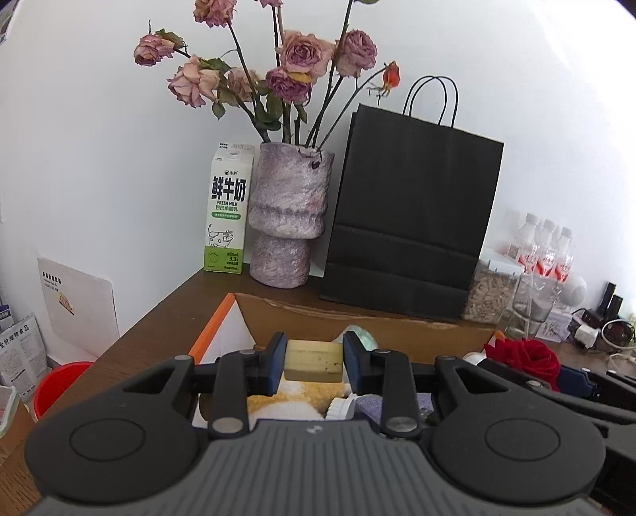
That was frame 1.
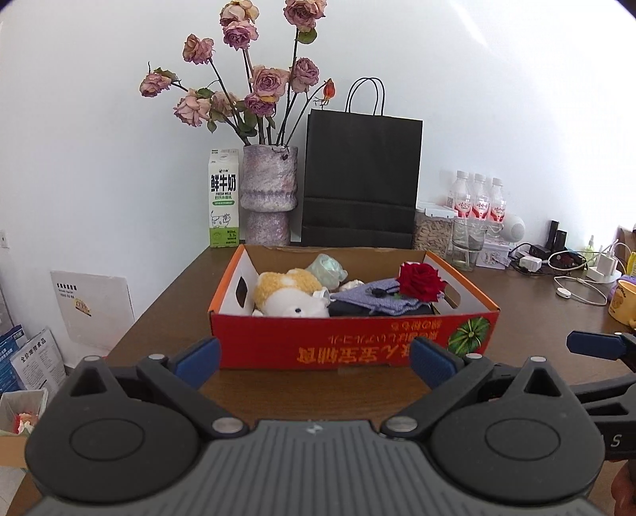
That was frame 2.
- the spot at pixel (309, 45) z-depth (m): 0.602
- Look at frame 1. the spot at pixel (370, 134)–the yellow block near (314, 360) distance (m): 0.397
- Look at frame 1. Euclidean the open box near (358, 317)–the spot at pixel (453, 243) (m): 0.244
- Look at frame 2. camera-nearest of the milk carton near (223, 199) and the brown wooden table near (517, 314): brown wooden table
